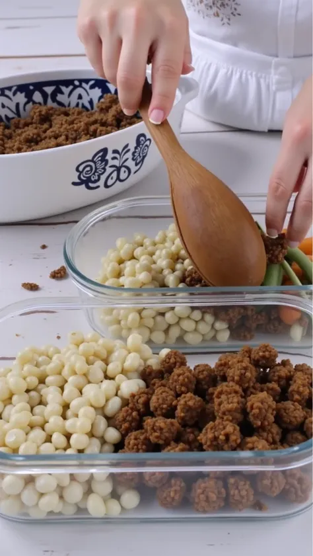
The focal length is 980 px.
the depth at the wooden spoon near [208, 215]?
0.783 meters.

